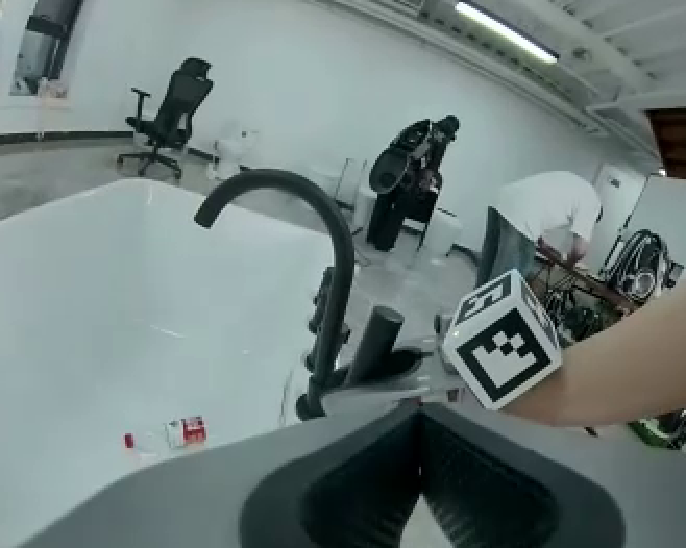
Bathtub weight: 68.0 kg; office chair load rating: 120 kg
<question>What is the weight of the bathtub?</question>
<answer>68.0 kg</answer>
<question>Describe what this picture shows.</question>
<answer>A gripper is held beside a white bathtub with a dark curved faucet and a plastic bottle inside, while a person in a white shirt bends over in a room with an office chair in the background.</answer>
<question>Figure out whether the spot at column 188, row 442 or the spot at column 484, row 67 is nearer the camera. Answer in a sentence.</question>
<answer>Out of the spot at column 484, row 67 and the spot at column 188, row 442, closest to the camera is the spot at column 188, row 442.</answer>
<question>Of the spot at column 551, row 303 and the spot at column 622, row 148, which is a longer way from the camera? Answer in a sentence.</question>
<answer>Out of the spot at column 551, row 303 and the spot at column 622, row 148, the one further from the camera is the spot at column 622, row 148.</answer>
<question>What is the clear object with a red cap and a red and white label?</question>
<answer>A plastic bottle</answer>
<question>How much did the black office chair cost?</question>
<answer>Can't tell from the photo</answer>
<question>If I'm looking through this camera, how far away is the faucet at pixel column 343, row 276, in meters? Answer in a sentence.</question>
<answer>The distance from the camera to the faucet at pixel column 343, row 276 is 0.36 m.</answer>
